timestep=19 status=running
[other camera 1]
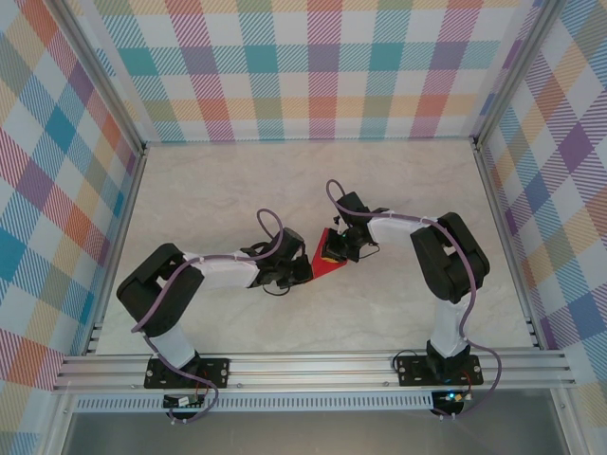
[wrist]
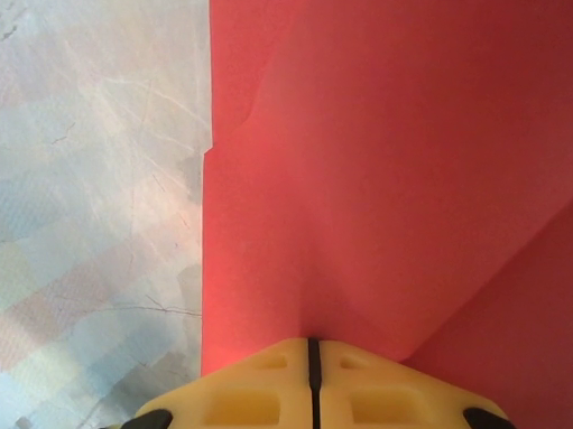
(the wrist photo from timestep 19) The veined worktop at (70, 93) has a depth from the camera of 10.4 centimeters.
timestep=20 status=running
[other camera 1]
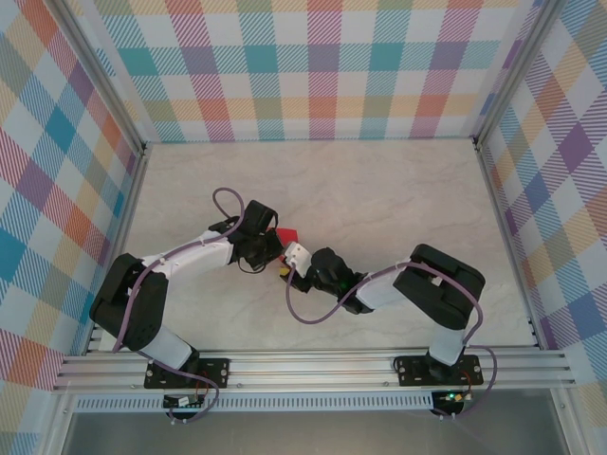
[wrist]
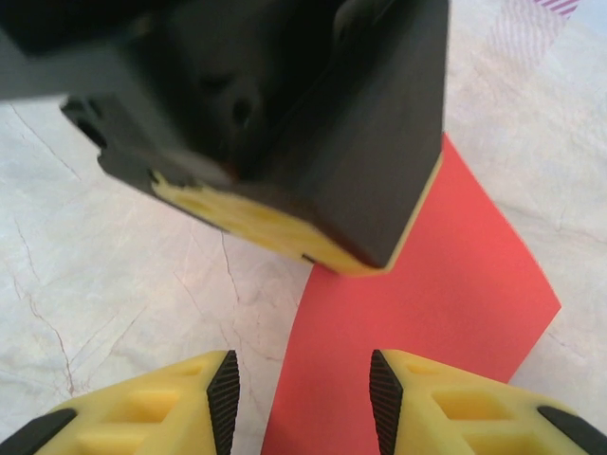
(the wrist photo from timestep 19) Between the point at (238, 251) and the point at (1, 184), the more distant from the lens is the point at (1, 184).
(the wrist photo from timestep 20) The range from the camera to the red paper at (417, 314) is 15.2 centimeters.
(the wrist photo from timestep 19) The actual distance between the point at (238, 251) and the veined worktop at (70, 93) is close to 5.6 centimeters.
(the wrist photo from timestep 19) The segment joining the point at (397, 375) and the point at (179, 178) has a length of 5.7 centimeters.
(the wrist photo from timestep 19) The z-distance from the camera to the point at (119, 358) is 16.5 centimeters.
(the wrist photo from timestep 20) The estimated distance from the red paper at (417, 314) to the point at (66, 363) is 13.6 centimeters.
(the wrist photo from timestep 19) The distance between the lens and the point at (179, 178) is 9.4 centimeters.
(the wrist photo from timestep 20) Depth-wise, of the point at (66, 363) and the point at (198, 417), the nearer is the point at (198, 417).
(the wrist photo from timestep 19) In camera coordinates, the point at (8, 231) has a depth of 17.2 centimeters.
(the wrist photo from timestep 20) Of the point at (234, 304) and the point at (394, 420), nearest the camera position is the point at (394, 420).
